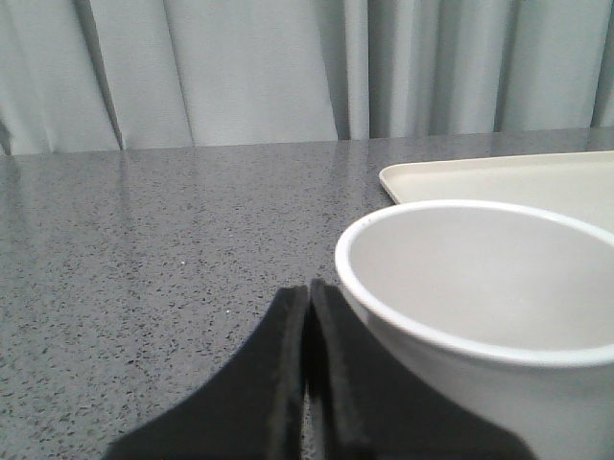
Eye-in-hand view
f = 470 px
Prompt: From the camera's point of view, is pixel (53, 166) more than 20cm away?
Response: Yes.

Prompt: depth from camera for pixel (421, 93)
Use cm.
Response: 61.4cm.

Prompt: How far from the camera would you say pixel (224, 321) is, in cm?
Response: 25.9cm.

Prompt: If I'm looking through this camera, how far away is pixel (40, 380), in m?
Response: 0.221m.

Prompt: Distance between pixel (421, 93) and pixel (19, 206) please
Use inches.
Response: 18.6in.

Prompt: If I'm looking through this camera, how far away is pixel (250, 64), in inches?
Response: 21.9in.

